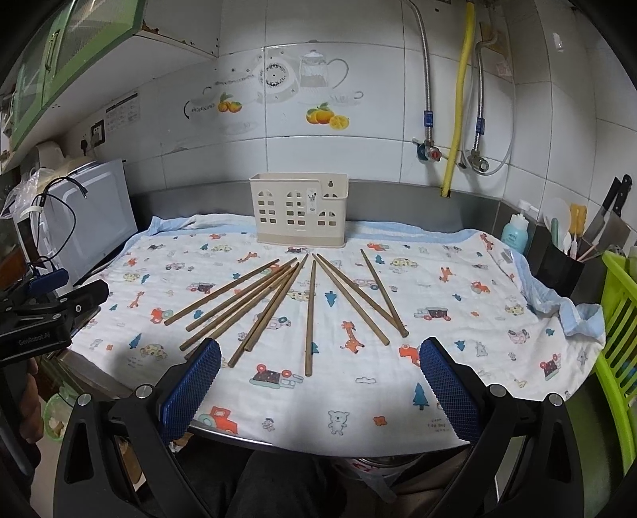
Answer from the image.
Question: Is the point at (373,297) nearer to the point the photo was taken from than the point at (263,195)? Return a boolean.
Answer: true

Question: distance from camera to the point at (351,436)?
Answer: 7.6 inches

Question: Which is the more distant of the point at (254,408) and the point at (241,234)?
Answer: the point at (241,234)

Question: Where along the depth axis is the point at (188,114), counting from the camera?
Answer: 19.2 inches

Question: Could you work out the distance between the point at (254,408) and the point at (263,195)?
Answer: 15.2 inches

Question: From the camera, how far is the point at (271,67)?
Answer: 16.7 inches

